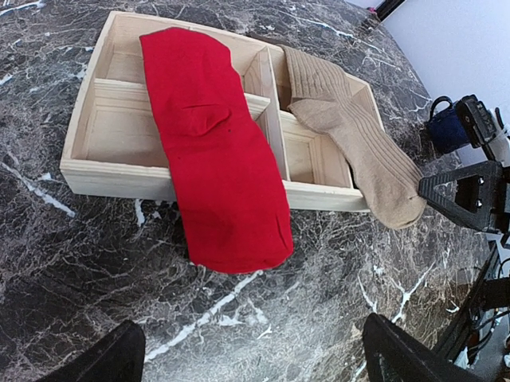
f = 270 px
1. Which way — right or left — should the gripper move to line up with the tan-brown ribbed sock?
right
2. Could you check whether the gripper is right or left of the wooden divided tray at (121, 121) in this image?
right
